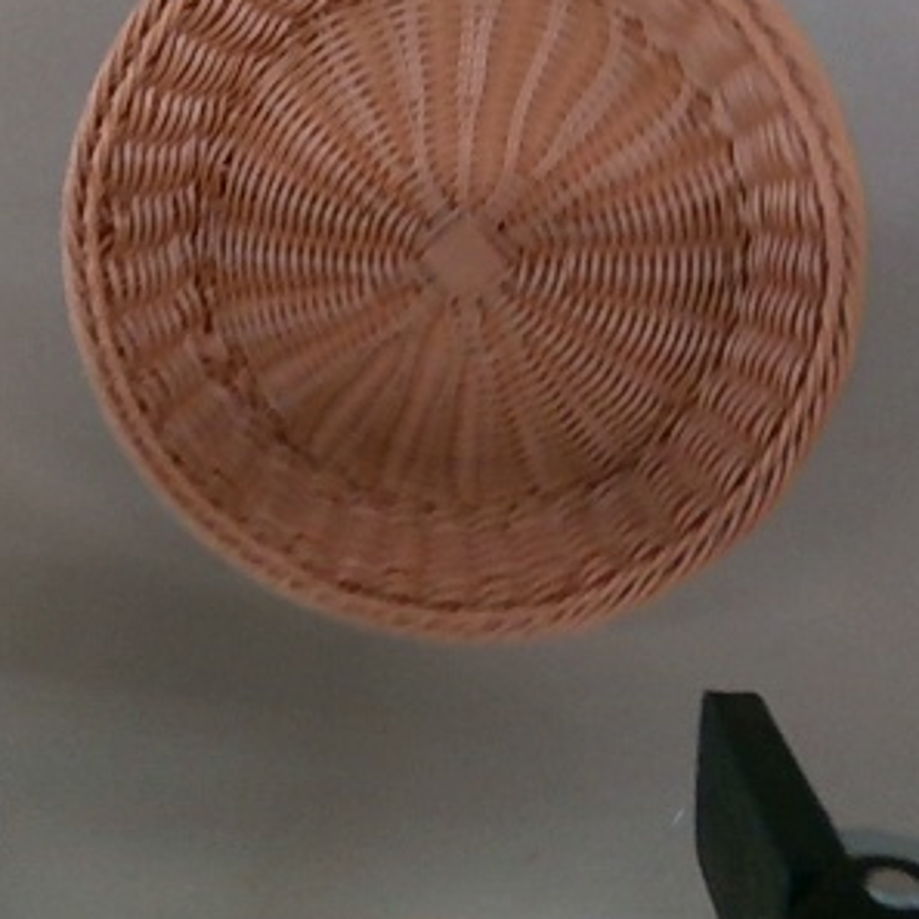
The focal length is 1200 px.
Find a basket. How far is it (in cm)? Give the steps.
Location: (468, 193)
Endpoints: (66, 244), (861, 244)
Apparent size = 861 - 66 = 795 px
Real size ≈ 28.9 cm
Distance from the camera = focal length * real size / apparent size = 1200 * 28.9 / 795 = 43.6 cm
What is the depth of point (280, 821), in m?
0.571
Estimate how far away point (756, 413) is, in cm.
45.1
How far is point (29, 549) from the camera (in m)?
0.549
